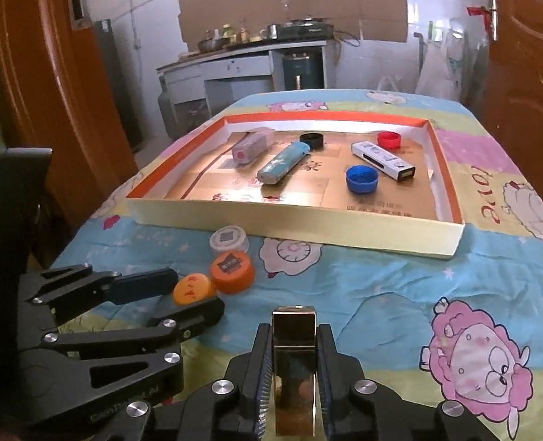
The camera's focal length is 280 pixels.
Prompt: Which has the larger distance to the camera, the shiny gold box at column 296, row 372 or the surface at column 320, row 48?
Response: The surface at column 320, row 48

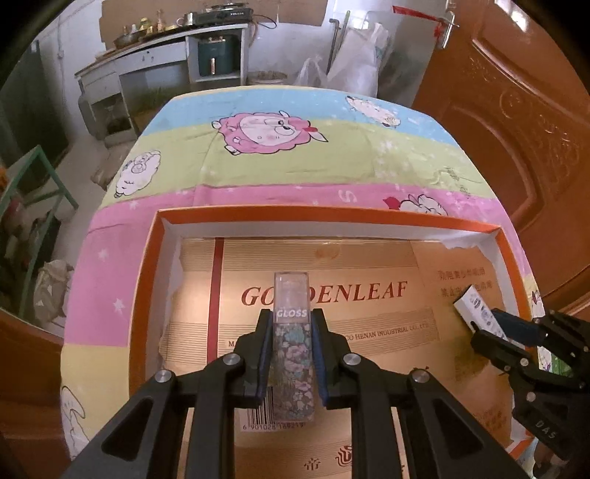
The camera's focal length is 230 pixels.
Prompt: Which has the larger distance to the camera, the orange-rimmed tray at column 328, row 216 or the cartoon-sheep cloth at column 295, row 173?
Response: The cartoon-sheep cloth

